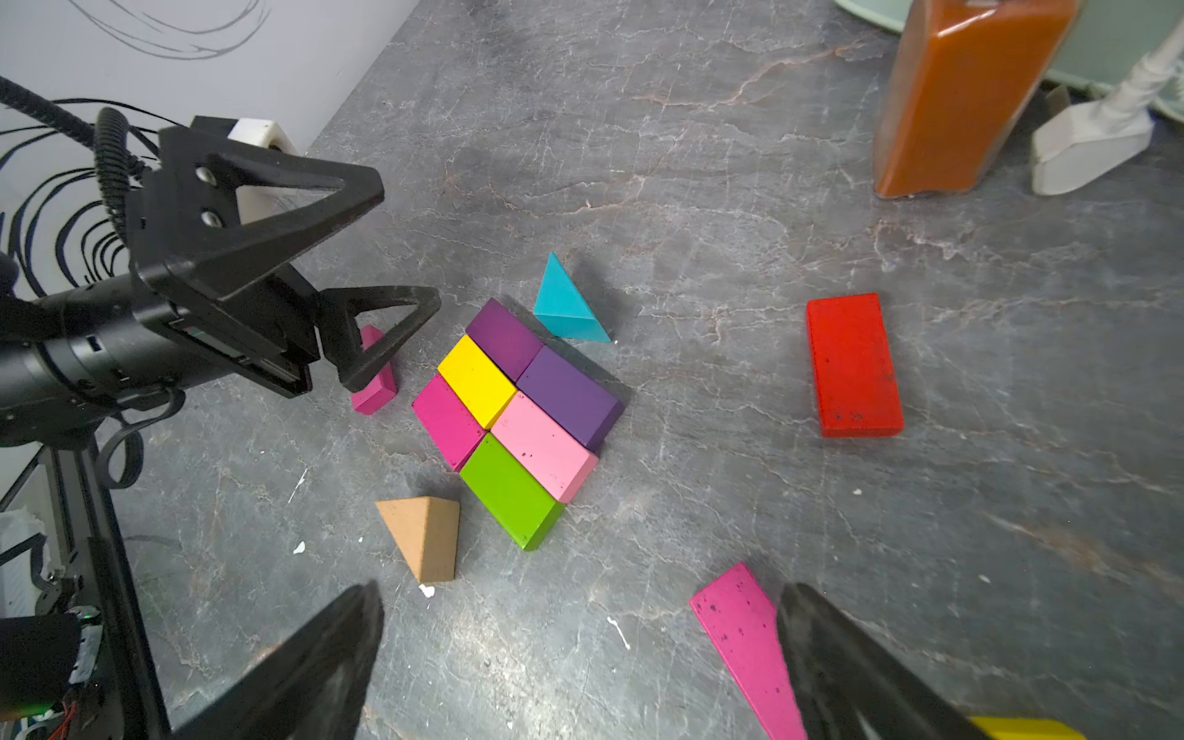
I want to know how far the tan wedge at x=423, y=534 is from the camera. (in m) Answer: approximately 0.222 meters
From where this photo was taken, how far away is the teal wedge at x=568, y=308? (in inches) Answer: approximately 9.3 inches
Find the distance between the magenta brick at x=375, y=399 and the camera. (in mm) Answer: approximately 298 millimeters
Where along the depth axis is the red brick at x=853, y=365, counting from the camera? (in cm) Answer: approximately 18.6 centimeters
